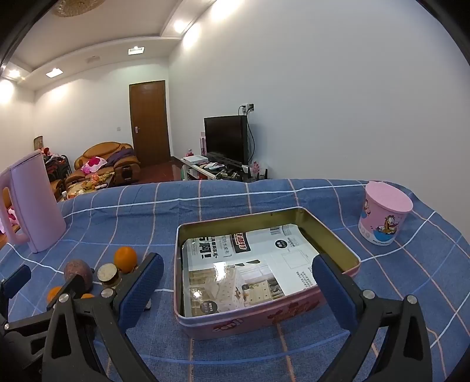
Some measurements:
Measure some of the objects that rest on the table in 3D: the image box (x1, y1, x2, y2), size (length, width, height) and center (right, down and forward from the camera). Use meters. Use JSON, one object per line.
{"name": "pink rectangular tin box", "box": [174, 207, 360, 340], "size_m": [0.211, 0.162, 0.044], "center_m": [0.032, 0.086, 0.207]}

